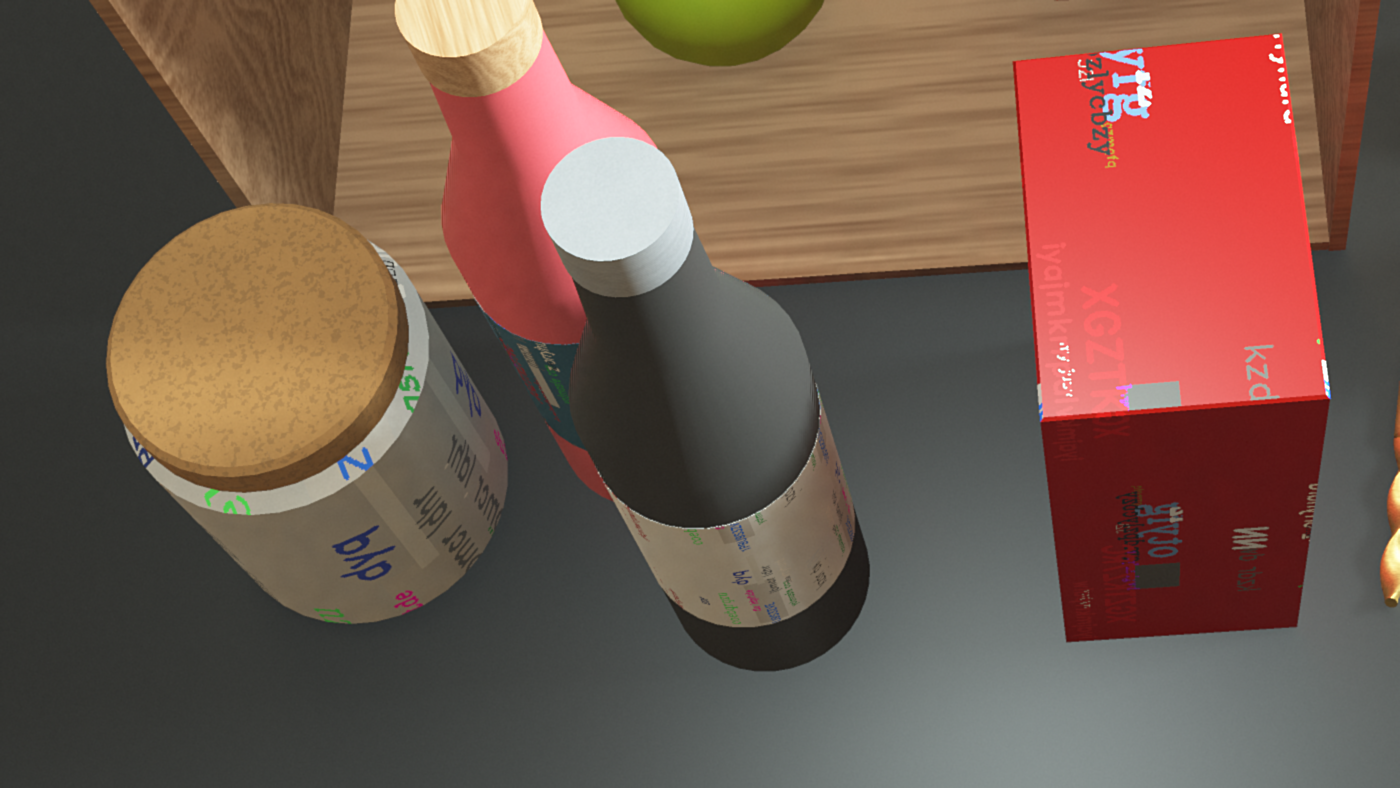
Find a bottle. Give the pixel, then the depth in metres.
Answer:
(703, 419), 0.569 metres

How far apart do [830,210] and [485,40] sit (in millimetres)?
244

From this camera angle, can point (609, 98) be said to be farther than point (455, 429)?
Yes

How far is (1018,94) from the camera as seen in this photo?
59.2 centimetres

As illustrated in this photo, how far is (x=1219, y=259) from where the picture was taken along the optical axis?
0.565m

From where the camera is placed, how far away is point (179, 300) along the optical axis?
661 millimetres

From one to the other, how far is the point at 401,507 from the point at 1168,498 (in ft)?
0.704

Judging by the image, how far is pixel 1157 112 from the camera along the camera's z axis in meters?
0.583

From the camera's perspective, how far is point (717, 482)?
1.916ft

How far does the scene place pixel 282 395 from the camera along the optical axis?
2.111ft

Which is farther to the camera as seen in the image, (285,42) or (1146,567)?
(285,42)

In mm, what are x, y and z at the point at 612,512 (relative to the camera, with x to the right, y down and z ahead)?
(-27, 36, 739)

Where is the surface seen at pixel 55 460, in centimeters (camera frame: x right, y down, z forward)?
(-20.7, 2.1, 78.1)

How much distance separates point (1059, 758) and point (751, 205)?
202 millimetres

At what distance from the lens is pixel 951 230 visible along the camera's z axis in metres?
0.754

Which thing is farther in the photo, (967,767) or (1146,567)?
(967,767)

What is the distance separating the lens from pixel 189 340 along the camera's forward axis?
65.6 cm

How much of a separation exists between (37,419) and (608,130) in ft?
0.914

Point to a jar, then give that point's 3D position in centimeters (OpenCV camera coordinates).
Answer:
(308,412), at (-10.3, 0.5, 64.0)
